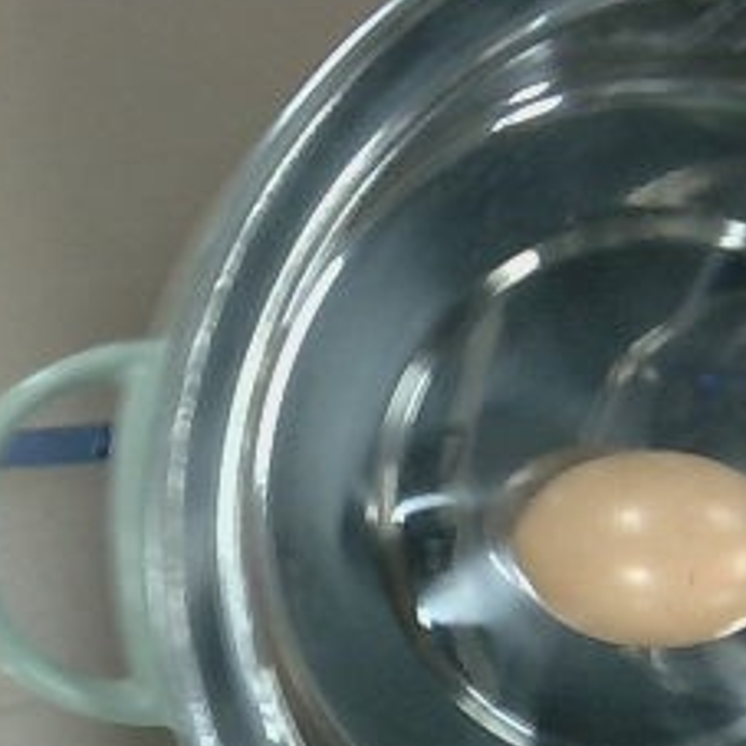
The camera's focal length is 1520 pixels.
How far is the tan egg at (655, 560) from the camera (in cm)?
33.7
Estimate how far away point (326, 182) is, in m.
0.270
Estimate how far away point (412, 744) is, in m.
0.362
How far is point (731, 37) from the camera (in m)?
0.305
